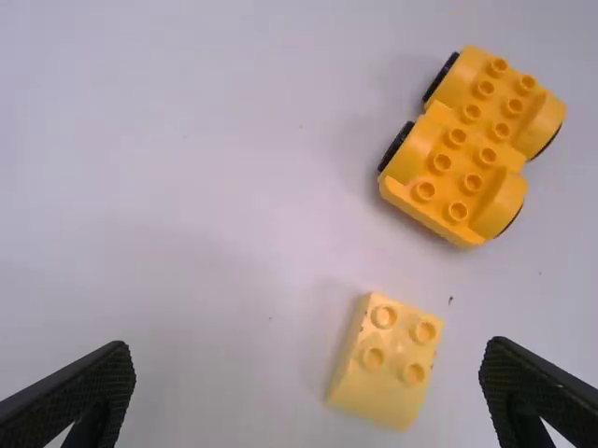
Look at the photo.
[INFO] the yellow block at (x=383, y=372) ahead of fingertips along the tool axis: 0.028 m
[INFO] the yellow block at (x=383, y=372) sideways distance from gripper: 0.028 m right
